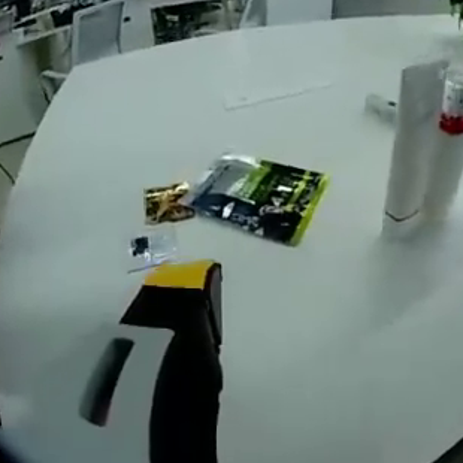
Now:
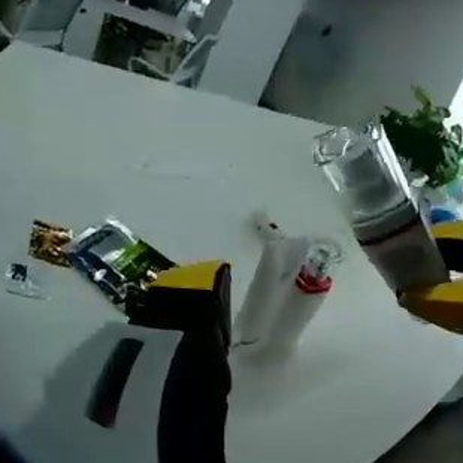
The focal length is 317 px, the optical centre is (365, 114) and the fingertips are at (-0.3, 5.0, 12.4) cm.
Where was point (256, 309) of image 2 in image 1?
[406, 179]
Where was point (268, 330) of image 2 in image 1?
[423, 194]
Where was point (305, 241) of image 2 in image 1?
[438, 74]
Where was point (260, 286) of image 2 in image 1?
[404, 150]
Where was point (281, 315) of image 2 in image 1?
[434, 169]
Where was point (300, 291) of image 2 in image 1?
[448, 135]
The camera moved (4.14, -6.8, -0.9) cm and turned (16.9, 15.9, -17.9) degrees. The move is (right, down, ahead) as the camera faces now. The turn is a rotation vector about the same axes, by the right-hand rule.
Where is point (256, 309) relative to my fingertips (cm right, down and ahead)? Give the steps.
Match in image 1: (406, 179)
Lens distortion: too large to triangulate
Depth ~ 25.0 cm
Right of the camera ~ -10.6 cm
Down from the camera ~ 18.9 cm
Offset = (right, down, depth) - fingertips = (-10.6, 18.9, 25.0) - (-0.3, 5.0, 12.4) = (-10.3, 13.9, 12.6) cm
Would the fingertips close on that exact spot? no
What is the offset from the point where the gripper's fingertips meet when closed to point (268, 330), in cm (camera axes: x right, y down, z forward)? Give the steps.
Match in image 1: (423, 194)
Lens distortion: too large to triangulate
Depth ~ 27.4 cm
Right of the camera ~ -10.7 cm
Down from the camera ~ 23.6 cm
Offset = (right, down, depth) - fingertips = (-10.7, 23.6, 27.4) - (-0.3, 5.0, 12.4) = (-10.4, 18.6, 15.0) cm
Would the fingertips close on that exact spot? no
